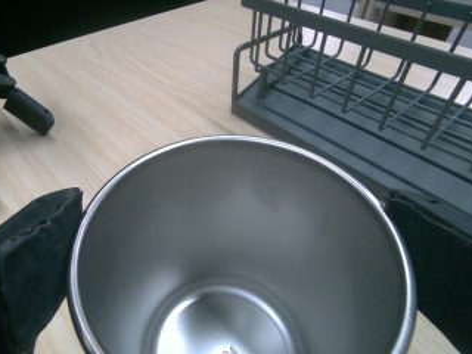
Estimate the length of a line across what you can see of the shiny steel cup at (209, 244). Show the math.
Physical span: about 7.6 cm
Edges: (74, 244), (401, 244)
Span in the image = 401 - 74 = 327 px
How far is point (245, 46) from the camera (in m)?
0.268
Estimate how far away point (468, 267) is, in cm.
6.3
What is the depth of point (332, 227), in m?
0.090
